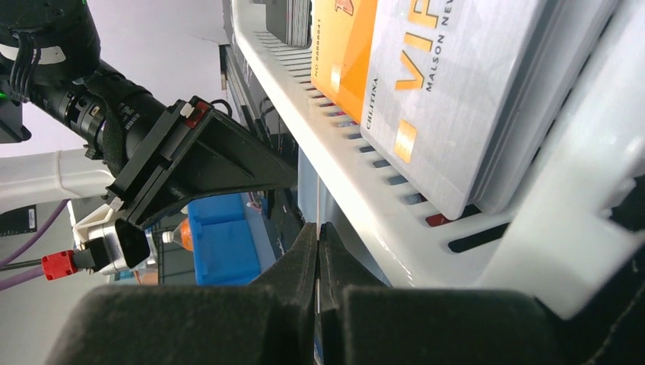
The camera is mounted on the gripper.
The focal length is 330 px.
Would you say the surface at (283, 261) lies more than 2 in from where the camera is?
Yes

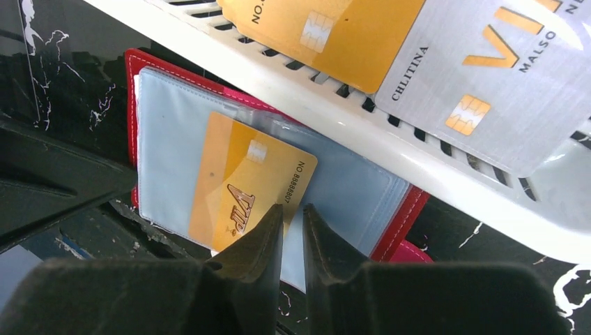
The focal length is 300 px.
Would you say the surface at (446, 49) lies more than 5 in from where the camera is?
No

